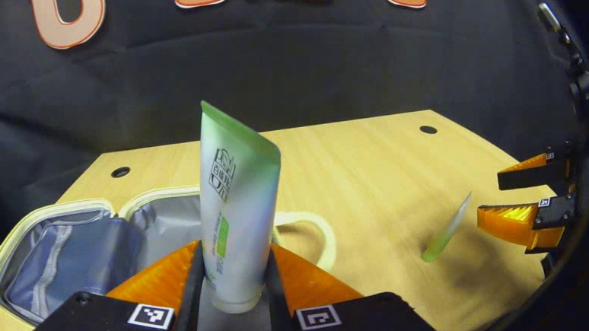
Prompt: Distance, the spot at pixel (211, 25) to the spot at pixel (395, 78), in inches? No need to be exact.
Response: approximately 20 inches

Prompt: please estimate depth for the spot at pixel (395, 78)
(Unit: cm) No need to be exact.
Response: approximately 61 centimeters

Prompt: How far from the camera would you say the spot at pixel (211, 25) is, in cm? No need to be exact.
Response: approximately 43 centimeters

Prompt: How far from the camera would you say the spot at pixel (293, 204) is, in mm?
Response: approximately 419 millimeters

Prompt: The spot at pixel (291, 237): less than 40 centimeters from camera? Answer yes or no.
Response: yes

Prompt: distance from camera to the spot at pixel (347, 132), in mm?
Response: approximately 638 millimeters

